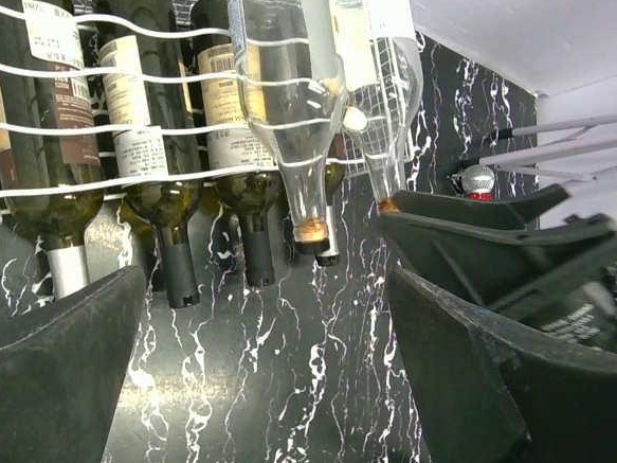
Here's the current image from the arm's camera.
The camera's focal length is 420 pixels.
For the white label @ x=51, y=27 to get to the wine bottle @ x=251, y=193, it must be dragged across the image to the right.
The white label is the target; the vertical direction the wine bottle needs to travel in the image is up.
